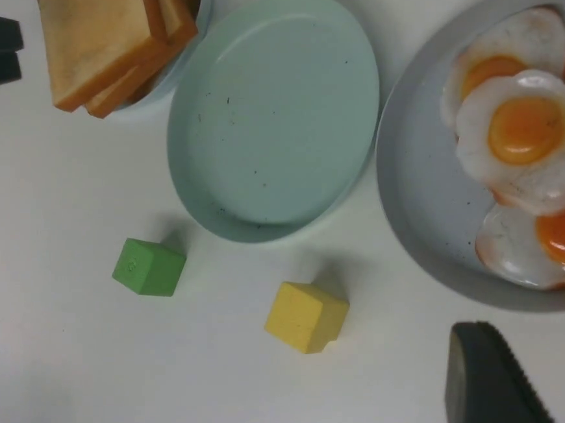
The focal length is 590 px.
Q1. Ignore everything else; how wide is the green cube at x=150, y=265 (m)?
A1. Side to side, the width of the green cube at x=150, y=265 is about 0.049 meters.

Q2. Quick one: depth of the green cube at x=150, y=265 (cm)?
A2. The camera is separated from the green cube at x=150, y=265 by 44.7 centimeters.

